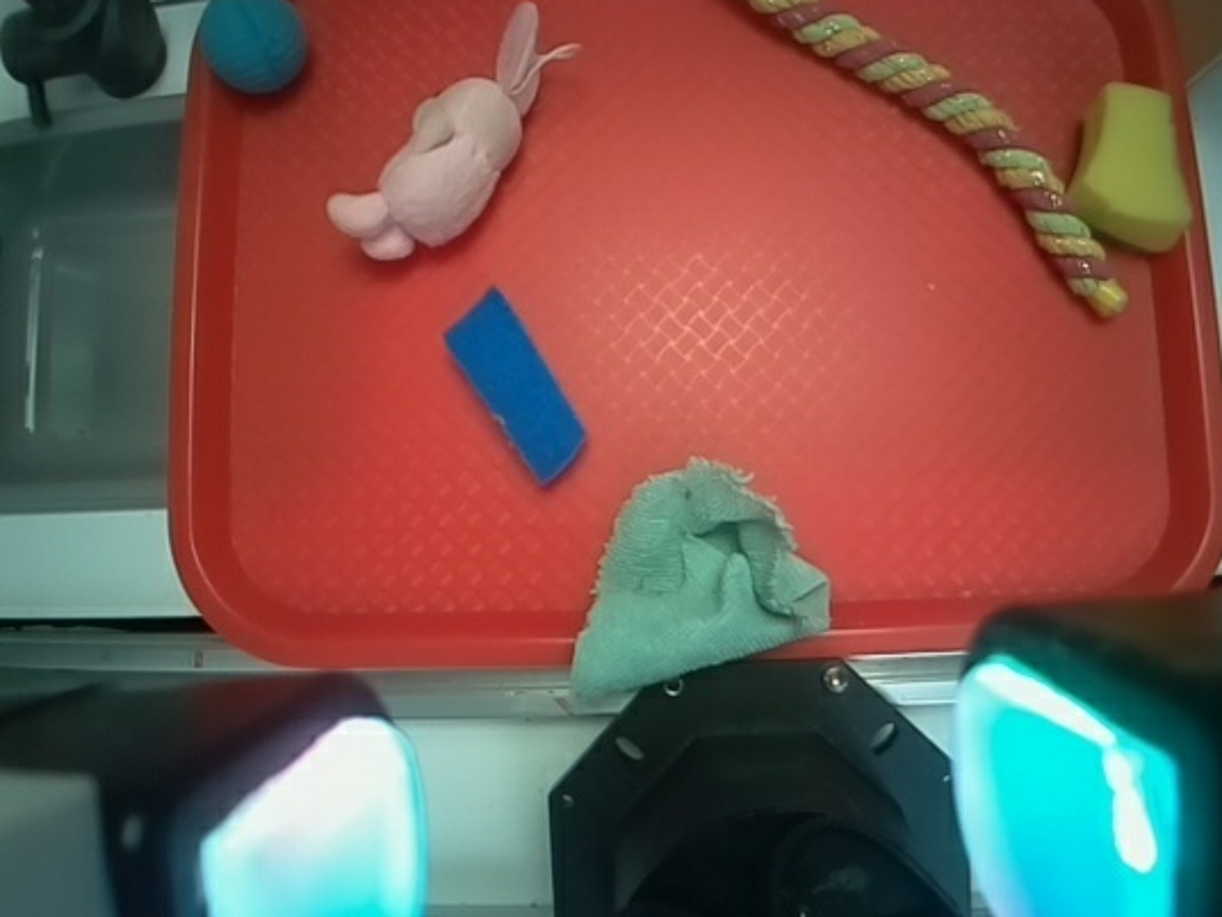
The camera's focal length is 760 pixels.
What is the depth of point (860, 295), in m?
0.29
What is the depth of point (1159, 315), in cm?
29.4
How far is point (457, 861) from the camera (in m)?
0.27
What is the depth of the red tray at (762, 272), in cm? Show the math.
Physical size ≈ 40.1 cm
Opposite edges: (176, 302), (1208, 267)
Size in pixels = sqrt((1208 - 176)^2 + (302 - 267)^2) = 1033 px
Depth = focal length * physical size / size in pixels = 760 * 40.1 / 1033 = 29.5 cm
